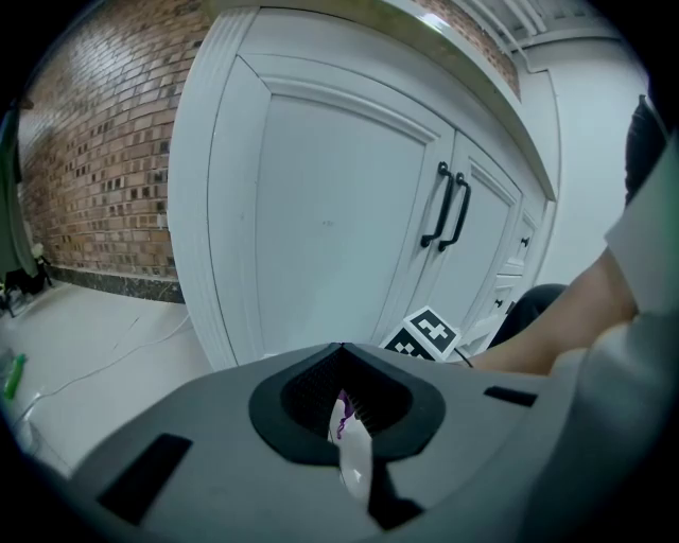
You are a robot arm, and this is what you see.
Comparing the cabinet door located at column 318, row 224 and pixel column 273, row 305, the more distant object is pixel column 273, row 305.
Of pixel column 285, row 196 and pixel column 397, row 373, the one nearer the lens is pixel column 397, row 373.
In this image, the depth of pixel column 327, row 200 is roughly 164mm.
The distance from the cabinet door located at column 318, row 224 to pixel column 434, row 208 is 161mm.
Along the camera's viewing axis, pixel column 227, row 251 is 151mm out.
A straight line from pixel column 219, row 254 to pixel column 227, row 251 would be 10mm long.
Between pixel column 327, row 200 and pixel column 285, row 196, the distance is 43mm.
